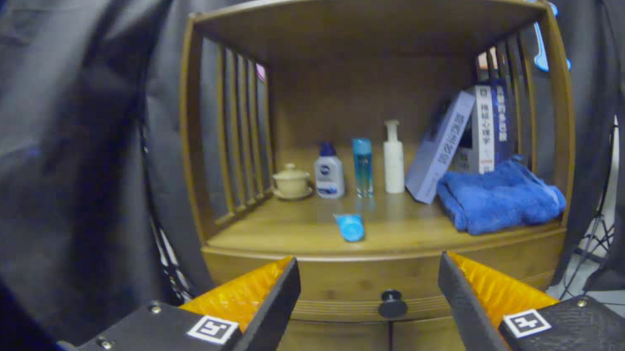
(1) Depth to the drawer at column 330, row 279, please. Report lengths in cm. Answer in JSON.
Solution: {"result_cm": 34.4}
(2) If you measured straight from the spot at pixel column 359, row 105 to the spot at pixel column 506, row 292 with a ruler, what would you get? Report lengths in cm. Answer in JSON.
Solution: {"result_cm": 62.7}
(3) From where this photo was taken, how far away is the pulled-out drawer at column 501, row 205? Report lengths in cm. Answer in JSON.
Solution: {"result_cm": null}
